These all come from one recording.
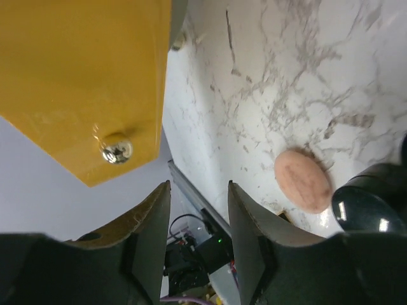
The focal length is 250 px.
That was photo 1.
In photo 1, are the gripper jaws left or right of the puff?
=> left
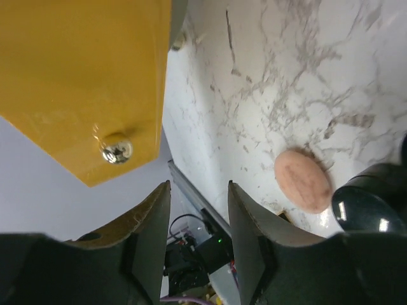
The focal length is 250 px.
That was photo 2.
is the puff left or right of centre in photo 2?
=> right
